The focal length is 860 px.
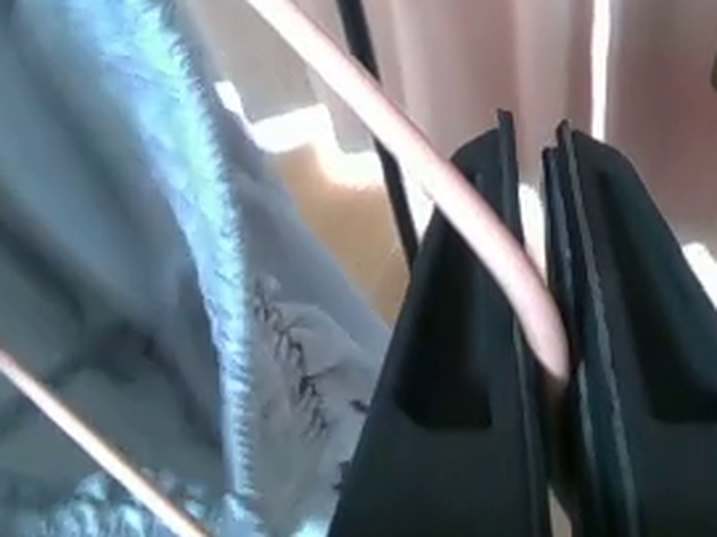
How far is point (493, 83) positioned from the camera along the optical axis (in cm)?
95.9

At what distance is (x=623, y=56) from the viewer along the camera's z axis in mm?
825

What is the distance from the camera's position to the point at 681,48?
0.782 m

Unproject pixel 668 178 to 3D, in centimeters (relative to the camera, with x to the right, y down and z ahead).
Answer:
(37.0, -10.6, 98.3)

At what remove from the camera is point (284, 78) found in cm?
123.9

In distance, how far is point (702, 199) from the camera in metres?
0.996

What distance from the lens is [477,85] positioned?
0.978 m

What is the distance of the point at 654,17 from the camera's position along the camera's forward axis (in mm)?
758

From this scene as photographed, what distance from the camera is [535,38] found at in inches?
34.00

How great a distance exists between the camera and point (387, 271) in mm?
1208

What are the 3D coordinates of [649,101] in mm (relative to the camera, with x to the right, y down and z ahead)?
(309, -176, 869)
